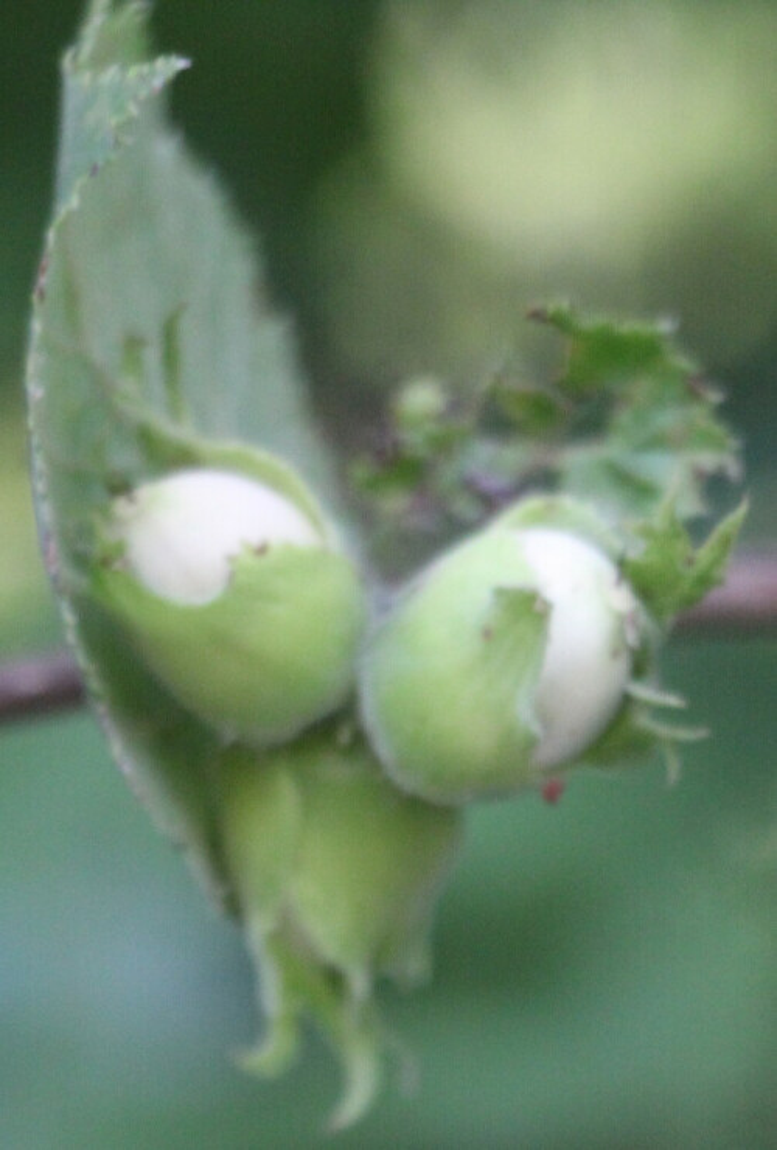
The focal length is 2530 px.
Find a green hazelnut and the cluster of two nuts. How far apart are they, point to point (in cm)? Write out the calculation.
Green hazelnut: pixel (499, 659), depth ≈ 15.5 cm
Cluster of two nuts: pixel (414, 669), depth ≈ 15.9 cm
Offset in the image plane ≈ 0.5 cm
Depth offset = 15.9 - 15.5 = 0.4 cm
Total distance = sqrt(offset in the image plane^2 + depth offset^2) = sqrt(0.5^2 + 0.4^2) = 0.6 cm
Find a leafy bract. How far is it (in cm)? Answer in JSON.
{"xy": [679, 563], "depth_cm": 15.7}
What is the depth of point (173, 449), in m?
0.17
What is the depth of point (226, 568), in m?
0.16
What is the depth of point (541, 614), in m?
0.15
